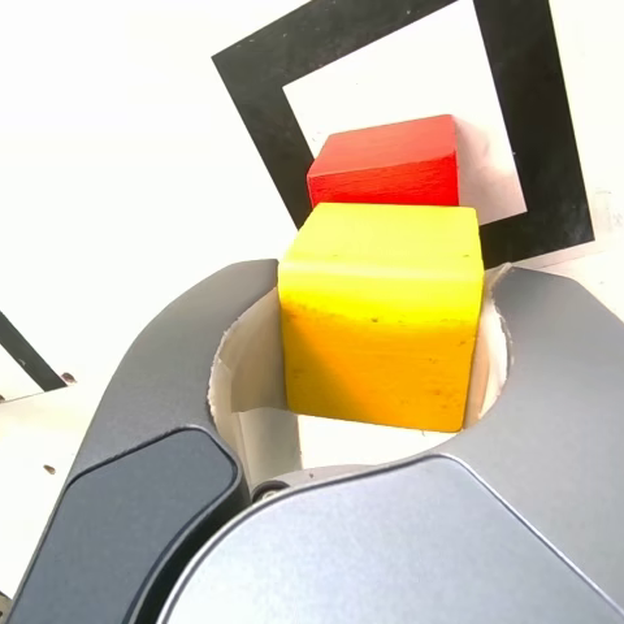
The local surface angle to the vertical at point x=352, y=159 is 0°.
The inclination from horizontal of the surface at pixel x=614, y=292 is 0°.
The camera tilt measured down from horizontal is 53°.
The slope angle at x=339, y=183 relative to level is 5°.
